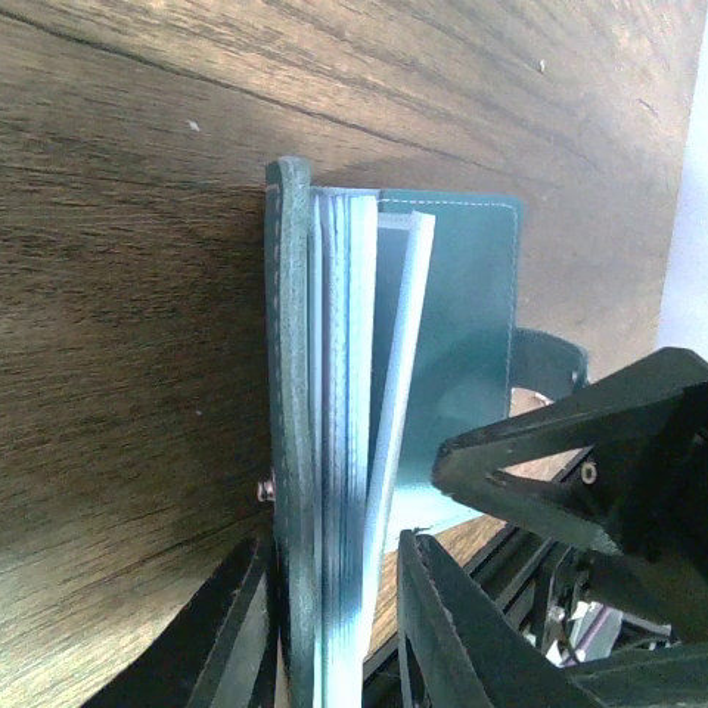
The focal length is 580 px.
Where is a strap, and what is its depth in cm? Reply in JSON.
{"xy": [550, 365], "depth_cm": 20.1}
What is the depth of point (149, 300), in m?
0.11
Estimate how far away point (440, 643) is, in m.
0.07
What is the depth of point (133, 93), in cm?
10.2
